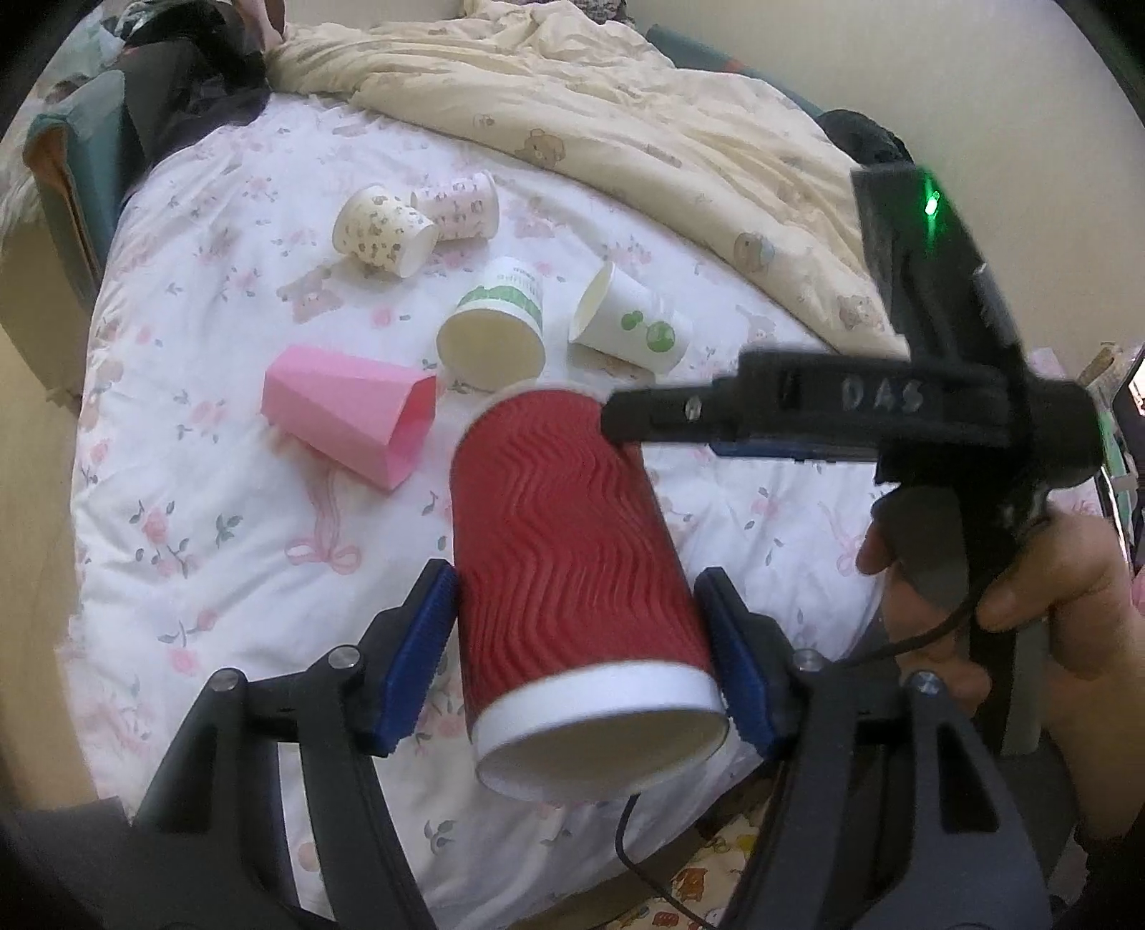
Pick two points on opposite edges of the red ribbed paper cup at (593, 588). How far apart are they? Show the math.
Real size ≈ 5.7 cm
Opposite edges: (459, 618), (681, 569)
Apparent size = √((681 - 459)² + (618 - 569)²) = 227 px
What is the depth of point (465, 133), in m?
0.458
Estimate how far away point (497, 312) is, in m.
0.247
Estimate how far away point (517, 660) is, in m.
0.083
